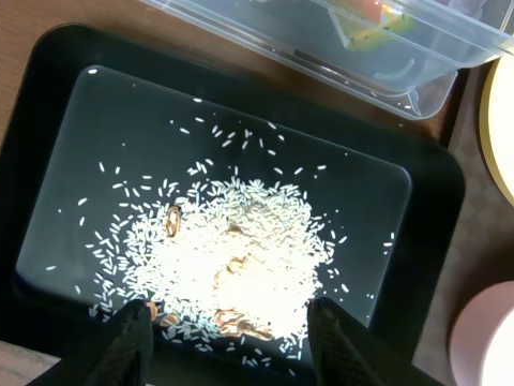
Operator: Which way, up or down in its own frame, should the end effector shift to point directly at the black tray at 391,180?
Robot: down
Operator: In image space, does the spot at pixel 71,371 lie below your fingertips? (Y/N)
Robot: Y
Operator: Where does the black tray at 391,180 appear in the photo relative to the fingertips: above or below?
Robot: above
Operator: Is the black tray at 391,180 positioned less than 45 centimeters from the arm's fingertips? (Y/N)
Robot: Y
